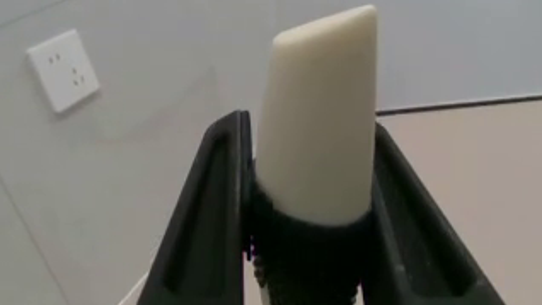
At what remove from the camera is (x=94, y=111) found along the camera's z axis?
0.752 meters

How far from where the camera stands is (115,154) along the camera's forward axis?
77.7cm

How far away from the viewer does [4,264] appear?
0.600 meters

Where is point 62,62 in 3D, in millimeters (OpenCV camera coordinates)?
(-266, -114, 702)

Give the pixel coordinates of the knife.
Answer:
(314, 109)

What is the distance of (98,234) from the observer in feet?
2.390

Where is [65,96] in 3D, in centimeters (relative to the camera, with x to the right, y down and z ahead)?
(-26.4, -7.2, 70.8)

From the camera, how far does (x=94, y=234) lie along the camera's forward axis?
725mm

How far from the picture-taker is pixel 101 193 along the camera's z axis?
0.745 meters

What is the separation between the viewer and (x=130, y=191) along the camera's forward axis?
797 millimetres

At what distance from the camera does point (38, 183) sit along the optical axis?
658mm
